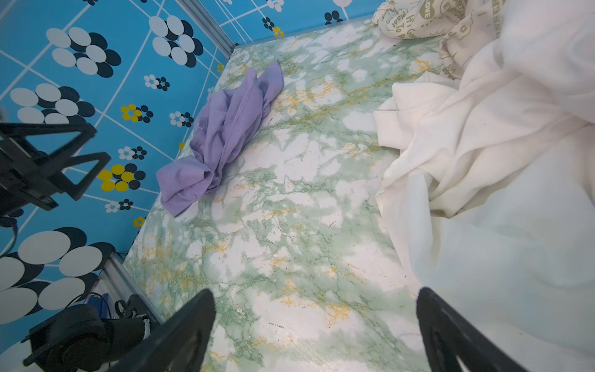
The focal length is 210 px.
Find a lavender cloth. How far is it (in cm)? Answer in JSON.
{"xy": [234, 110], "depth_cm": 49.2}
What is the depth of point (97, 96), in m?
0.535
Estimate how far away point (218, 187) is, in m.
0.496
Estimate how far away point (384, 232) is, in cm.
28.8
